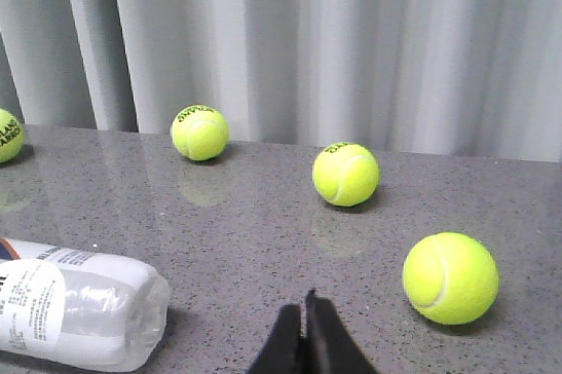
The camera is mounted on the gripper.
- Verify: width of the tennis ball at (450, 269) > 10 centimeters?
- No.
